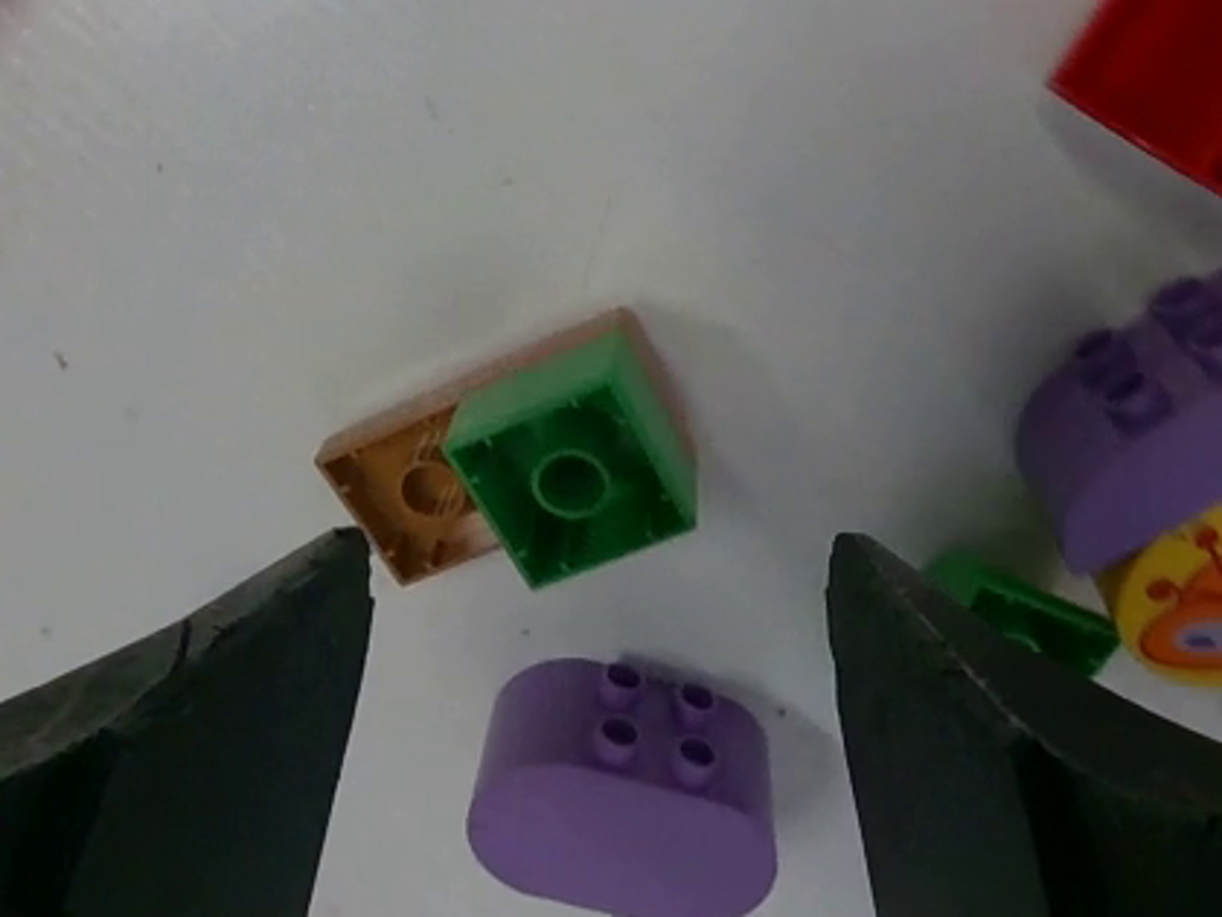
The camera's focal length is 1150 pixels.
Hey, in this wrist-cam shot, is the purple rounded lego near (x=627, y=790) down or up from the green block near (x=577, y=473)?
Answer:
down
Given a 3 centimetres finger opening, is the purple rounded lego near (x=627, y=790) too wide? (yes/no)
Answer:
yes
